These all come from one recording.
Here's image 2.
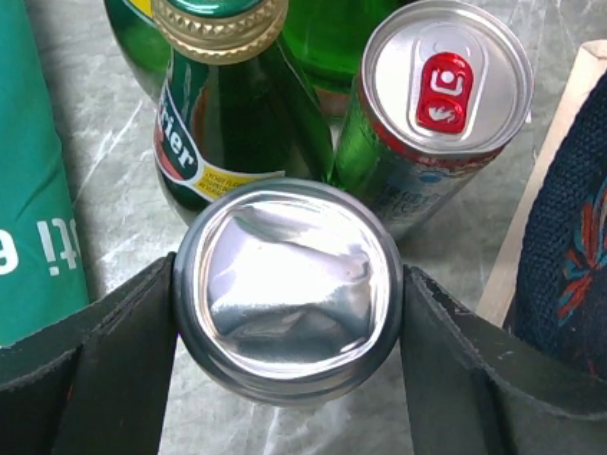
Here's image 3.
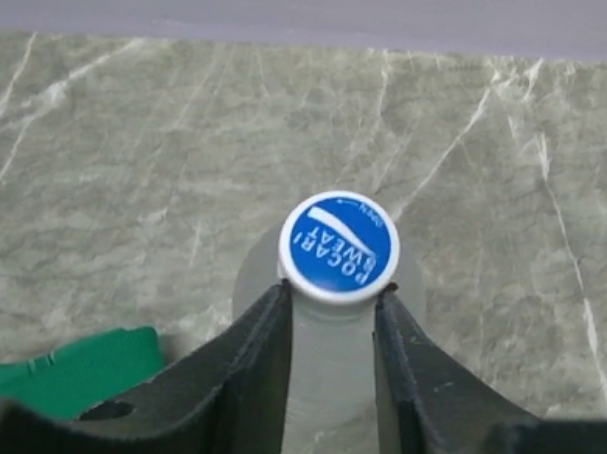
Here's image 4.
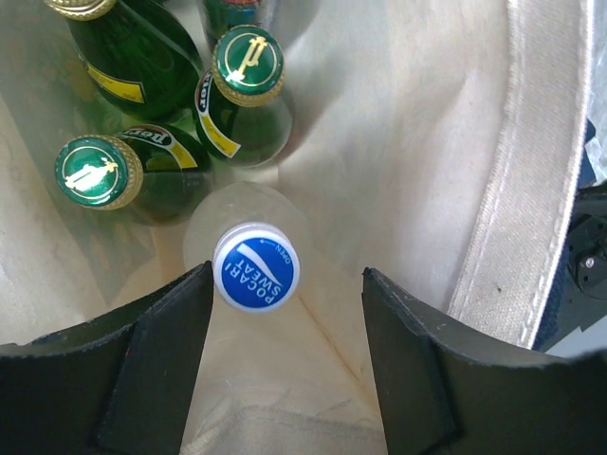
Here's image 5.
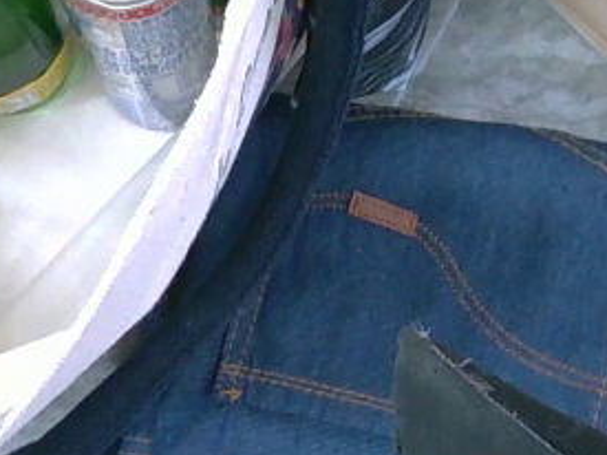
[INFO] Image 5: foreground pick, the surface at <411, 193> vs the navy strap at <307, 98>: navy strap at <307, 98>
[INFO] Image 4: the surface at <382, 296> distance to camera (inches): 4.4
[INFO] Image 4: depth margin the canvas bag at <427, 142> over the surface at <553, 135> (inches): 1.9
